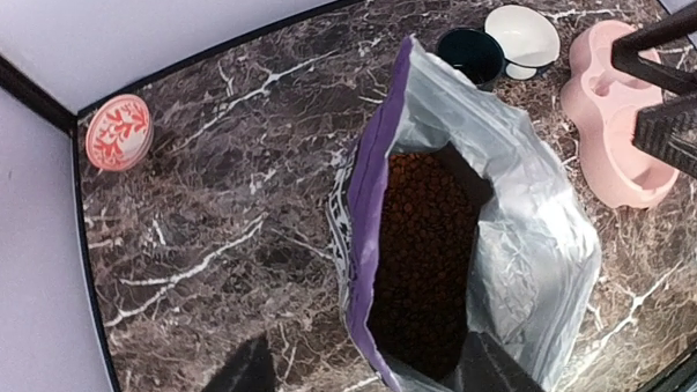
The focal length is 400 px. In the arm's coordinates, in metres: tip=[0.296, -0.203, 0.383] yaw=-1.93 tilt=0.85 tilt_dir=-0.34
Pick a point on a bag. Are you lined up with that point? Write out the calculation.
Bag: at (535, 264)
Spot straight below the gripper: (376, 325)
Offset right in the picture ~ 0.086 m
Offset up in the picture ~ 0.031 m
Picture right, in the arm's axes = (cos(yaw), sin(yaw)) = (cos(-1.93), sin(-1.93)) = (-0.352, -0.936)
Picture up, in the arm's axes = (-sin(yaw), cos(yaw)) = (0.936, -0.352)
Move = offset right * picture right + offset up * picture up = 0.086 * (-0.352, -0.936) + 0.031 * (0.936, -0.352) = (-0.001, -0.091) m
Goal = tip + move = (0.296, -0.203) + (-0.001, -0.091) = (0.295, -0.294) m
Distance to move = sqrt((-0.001)**2 + (-0.091)**2) = 0.091 m
Lined up (within 0.02 m)? 0.091 >= 0.02, so no
